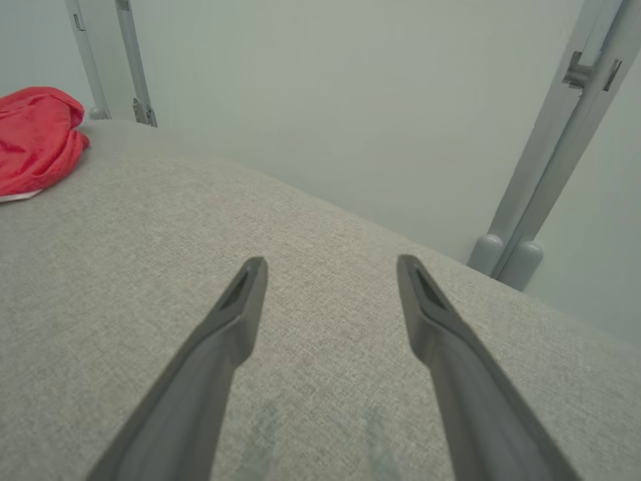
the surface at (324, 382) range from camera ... 159 millimeters
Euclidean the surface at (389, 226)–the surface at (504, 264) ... 201 millimeters
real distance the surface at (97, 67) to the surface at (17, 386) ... 931 millimeters
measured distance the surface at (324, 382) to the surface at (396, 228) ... 486 millimeters
